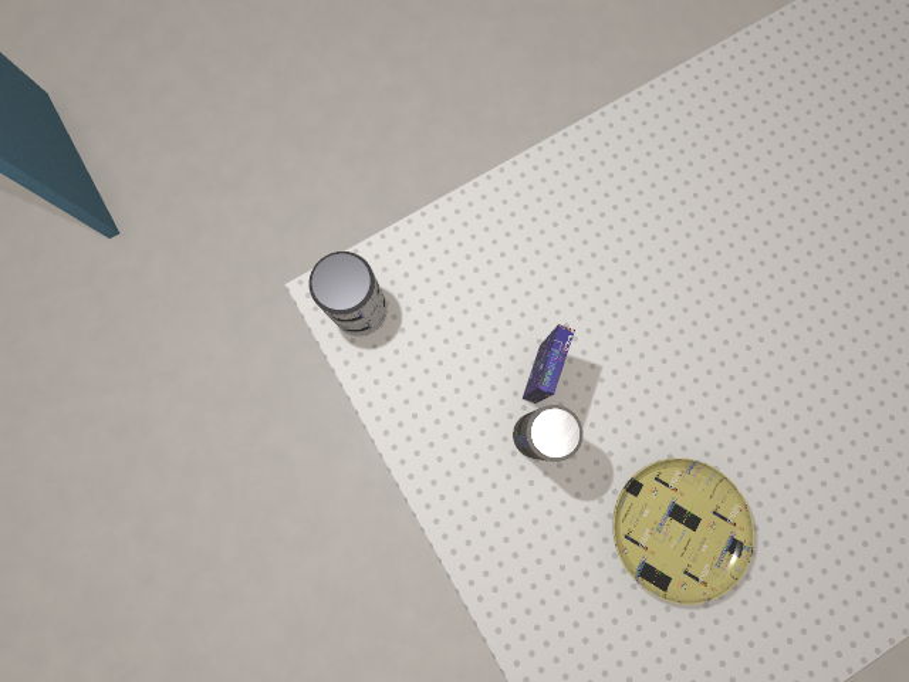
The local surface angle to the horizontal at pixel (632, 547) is 1°.
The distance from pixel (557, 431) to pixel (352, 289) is 24 cm.
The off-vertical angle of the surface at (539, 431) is 88°.
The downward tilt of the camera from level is 80°.
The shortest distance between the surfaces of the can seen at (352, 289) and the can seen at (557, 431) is 20 cm.
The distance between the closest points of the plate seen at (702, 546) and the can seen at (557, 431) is 8 cm.
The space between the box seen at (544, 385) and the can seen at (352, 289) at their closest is 18 cm.
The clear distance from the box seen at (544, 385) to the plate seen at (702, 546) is 13 cm.
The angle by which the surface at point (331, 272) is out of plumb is 90°.
